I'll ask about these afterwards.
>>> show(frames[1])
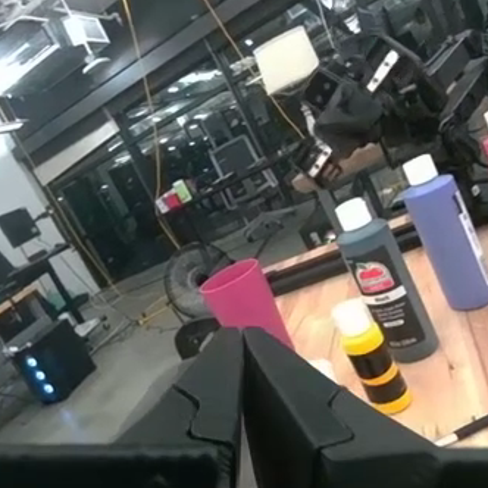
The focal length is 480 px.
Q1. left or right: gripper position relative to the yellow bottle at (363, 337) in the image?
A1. left

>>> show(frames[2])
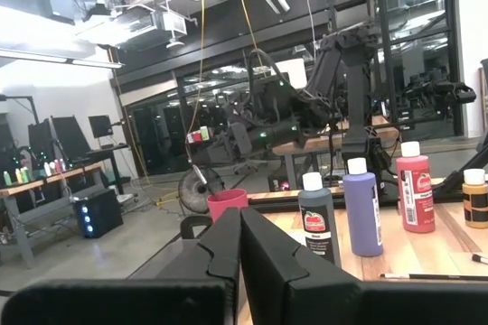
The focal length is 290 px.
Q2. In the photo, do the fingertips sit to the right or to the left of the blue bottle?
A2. left

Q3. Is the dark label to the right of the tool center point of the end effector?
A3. yes

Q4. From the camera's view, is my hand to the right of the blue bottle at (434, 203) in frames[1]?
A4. no

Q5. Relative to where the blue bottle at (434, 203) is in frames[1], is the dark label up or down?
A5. down

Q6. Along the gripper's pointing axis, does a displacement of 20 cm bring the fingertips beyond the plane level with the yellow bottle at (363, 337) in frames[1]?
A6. no

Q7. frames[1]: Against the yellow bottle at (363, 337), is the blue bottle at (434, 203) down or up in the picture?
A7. up

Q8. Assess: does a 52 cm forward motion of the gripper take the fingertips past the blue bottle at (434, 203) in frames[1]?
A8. yes

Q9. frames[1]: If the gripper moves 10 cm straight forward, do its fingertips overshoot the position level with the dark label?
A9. no

